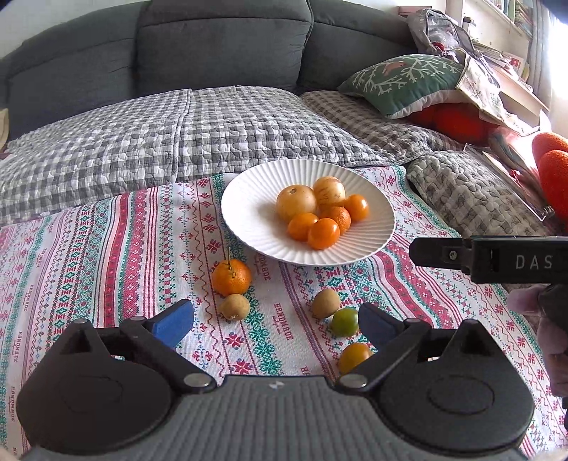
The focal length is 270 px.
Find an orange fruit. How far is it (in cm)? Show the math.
Pixel: (324, 232)
Edge pixels: (309, 245), (336, 223)
Size in the image = sqrt((336 - 309)^2 + (245 - 223)^2) = 35 px
Actual size ≈ 3.7 cm
Distance = focal length * actual size / size in the image = 270 * 3.7 / 35 = 28.5 cm
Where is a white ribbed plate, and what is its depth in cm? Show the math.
Pixel: (249, 197)
Edge pixels: (221, 202), (394, 222)
Size in the image = sqrt((394 - 221)^2 + (222 - 202)^2) = 174 px
Actual size ≈ 20.7 cm
Distance = focal length * actual size / size in the image = 270 * 20.7 / 174 = 32.1 cm
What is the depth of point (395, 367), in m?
0.064
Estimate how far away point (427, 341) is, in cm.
8.1
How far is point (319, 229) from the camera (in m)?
0.275
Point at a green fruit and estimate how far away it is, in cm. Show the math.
Pixel: (344, 322)
Edge pixels: (344, 307), (344, 337)
Size in the image = 337 - 307 = 30 px
Actual size ≈ 2.7 cm
Distance = focal length * actual size / size in the image = 270 * 2.7 / 30 = 24.3 cm
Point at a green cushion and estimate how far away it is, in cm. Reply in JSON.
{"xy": [401, 85], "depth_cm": 47.9}
